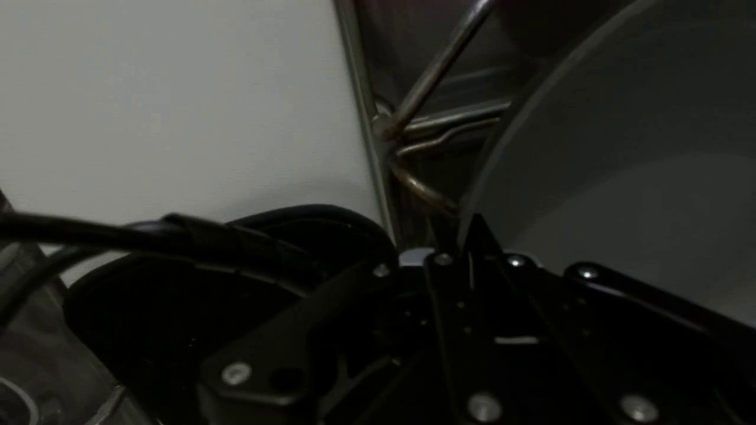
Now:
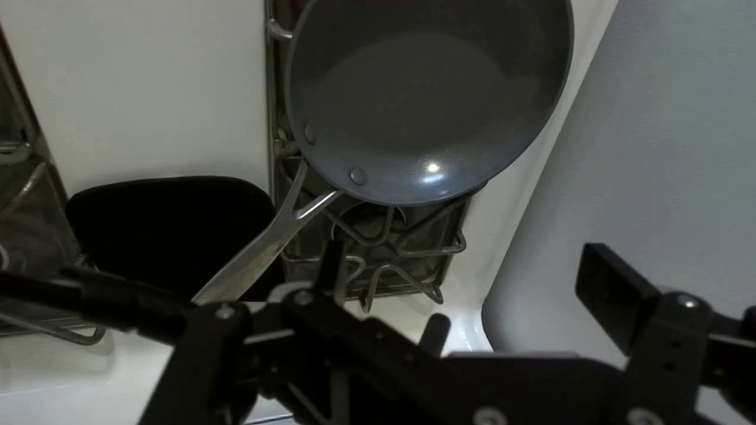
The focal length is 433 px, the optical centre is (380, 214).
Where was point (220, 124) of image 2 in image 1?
[271, 108]
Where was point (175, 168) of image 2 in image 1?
[218, 209]
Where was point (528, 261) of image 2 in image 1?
out of view
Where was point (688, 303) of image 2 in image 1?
on the gripper
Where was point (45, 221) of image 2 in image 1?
[66, 340]
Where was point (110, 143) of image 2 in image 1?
[105, 183]
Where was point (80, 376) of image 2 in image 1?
out of view
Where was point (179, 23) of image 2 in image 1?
out of view
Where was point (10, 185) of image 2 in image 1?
out of view
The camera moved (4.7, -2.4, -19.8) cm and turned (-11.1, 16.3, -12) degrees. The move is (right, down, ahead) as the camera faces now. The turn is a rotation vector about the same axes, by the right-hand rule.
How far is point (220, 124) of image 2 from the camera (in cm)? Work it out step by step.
Same point in image 1: (271, 108)
Lens distortion: small
Corrected for the turn = (271, 108) rotated by (11.1, -16.3, 12) degrees = (152, -46)
Shift in y = -46 - 124 = -170 px
Pixels from centre = -46 - 214 = -260 px
Depth = (focal length * move down - pixels from centre * move ahead) / shift = (433 * (-2.4) - (-260) * (-19.8)) / (-170) = (-1039.2 - 5148) / (-170) = -6187.2 / (-170) = 36.4 cm
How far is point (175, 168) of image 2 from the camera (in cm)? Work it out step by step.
Same point in image 1: (218, 209)
Lens distortion: small
Corrected for the turn = (218, 209) rotated by (11.1, -16.3, 12) degrees = (64, 60)
Shift in x = 64 - 175 = -111 px
Pixels from centre = 64 - 380 = -316 px
Depth = (focal length * move right - pixels from centre * move ahead) / shift = (433 * 4.7 - (-316) * (-19.8)) / (-111) = (2035.1 - 6256.8) / (-111) = -4221.7 / (-111) = 38.0 cm
